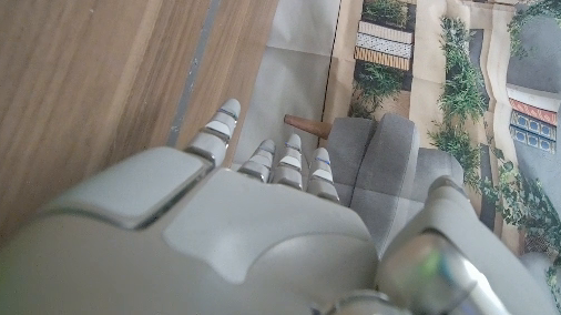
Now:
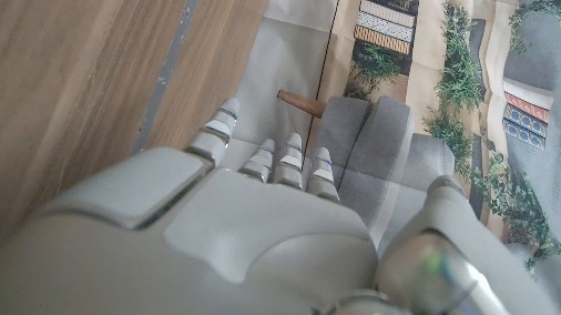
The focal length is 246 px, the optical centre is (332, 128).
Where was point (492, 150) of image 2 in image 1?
[501, 158]
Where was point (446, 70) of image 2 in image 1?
[447, 82]
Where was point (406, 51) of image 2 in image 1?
[406, 67]
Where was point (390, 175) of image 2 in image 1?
[399, 191]
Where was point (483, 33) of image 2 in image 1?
[483, 42]
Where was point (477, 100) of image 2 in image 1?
[481, 109]
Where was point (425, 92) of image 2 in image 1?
[428, 106]
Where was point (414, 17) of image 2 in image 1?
[411, 33]
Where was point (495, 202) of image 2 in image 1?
[507, 211]
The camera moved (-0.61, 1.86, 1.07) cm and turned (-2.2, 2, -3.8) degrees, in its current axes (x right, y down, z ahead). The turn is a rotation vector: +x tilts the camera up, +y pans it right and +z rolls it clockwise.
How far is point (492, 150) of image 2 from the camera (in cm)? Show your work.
Match in image 1: (501, 158)
Lens distortion: small
With the camera's turn undone = (501, 158) rotated by (2.2, -2, 3.8) degrees = (486, 158)
Disparity in y = 158 − 150 = 8 px, too small to triangulate
Depth by eye ≈ 52.4 cm
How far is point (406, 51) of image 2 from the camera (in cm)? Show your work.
Match in image 1: (406, 67)
Lens distortion: small, but non-square pixels can throw off triangulation
Depth by eye ≈ 51.5 cm
